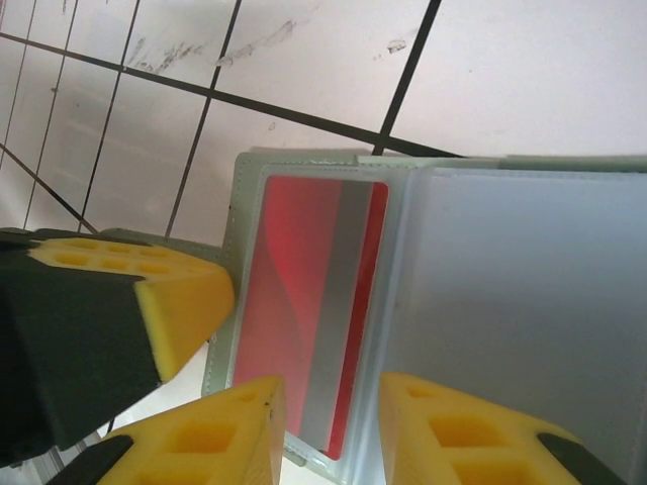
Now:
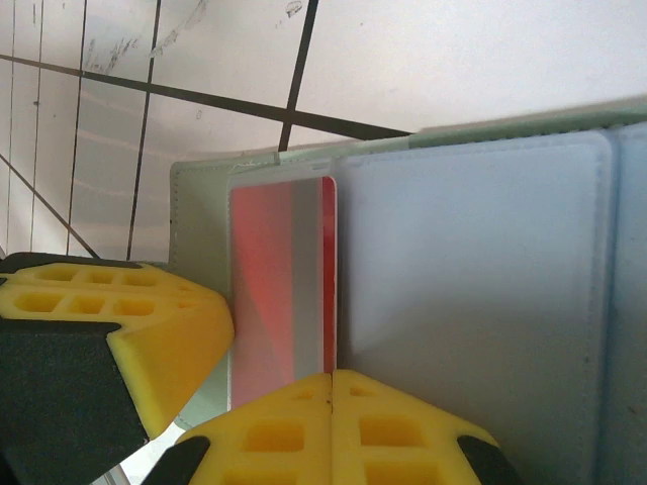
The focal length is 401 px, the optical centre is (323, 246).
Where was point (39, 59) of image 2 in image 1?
[65, 47]
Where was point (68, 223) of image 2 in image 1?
[80, 215]
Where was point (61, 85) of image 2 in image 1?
[92, 76]
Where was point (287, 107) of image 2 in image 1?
[380, 132]
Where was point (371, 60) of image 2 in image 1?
[477, 103]
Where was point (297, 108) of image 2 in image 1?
[392, 134]
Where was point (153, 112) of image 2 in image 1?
[213, 117]
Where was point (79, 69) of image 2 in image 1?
[119, 64]
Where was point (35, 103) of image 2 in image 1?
[53, 90]
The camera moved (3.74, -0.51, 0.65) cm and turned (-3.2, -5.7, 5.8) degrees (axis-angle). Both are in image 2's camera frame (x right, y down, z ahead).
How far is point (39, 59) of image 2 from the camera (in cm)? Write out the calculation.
Match in image 1: (65, 47)
Lens distortion: small
Without the rotation = (65, 47) rotated by (3.2, 5.7, -5.8) degrees = (93, 56)
Shift in x = 93 - 39 = 54 px
Pixels from centre = 93 - 323 = -230 px
Depth = (focal length * move right - pixels from centre * move ahead) / shift = (401 * 3.74 - (-230) * 0.65) / 54 = (1499.74 - (-149.5)) / 54 = 1649.24 / 54 = 30.5 cm
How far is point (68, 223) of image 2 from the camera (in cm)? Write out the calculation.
Match in image 1: (80, 215)
Lens distortion: small
Without the rotation = (80, 215) rotated by (3.2, 5.7, -5.8) degrees = (128, 216)
Shift in x = 128 - 68 = 60 px
Pixels from centre = 128 - 323 = -195 px
Depth = (focal length * move right - pixels from centre * move ahead) / shift = (401 * 3.74 - (-195) * 0.65) / 60 = (1499.74 - (-126.75)) / 60 = 1626.49 / 60 = 27.1 cm
